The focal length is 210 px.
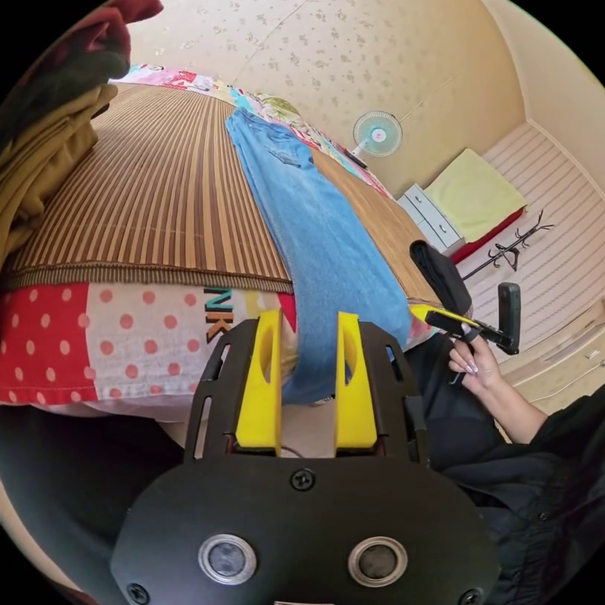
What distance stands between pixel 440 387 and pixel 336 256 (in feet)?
1.52

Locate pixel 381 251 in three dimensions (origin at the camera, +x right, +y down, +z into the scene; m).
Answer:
(0.228, -0.150, 0.575)

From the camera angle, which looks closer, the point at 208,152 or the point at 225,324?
the point at 225,324

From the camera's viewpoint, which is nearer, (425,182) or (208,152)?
(208,152)

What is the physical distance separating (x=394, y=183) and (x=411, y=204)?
1.156ft

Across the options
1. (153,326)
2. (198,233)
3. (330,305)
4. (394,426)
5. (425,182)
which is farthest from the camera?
(425,182)

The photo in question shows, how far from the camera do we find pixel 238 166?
354mm

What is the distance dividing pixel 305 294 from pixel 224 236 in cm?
11.7

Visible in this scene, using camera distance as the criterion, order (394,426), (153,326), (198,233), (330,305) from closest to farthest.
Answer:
(394,426) < (153,326) < (198,233) < (330,305)

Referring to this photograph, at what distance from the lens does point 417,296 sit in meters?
0.56

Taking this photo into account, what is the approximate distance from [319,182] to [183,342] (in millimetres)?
530

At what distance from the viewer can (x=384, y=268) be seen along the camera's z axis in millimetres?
454

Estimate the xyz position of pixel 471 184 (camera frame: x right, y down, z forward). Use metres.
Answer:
(2.063, -1.513, 1.835)

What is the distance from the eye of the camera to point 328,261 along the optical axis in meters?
0.32

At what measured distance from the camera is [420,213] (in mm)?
2274

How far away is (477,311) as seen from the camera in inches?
85.27

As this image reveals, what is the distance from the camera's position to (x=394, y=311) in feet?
1.27

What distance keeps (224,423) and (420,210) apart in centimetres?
294.3

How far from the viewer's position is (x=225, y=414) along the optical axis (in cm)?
6.6

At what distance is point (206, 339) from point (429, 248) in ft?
3.30

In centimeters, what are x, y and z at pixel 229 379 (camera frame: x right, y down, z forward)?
(-3.0, 3.1, 7.9)

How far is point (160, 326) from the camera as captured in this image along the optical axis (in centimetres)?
14.8

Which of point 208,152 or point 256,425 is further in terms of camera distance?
point 208,152
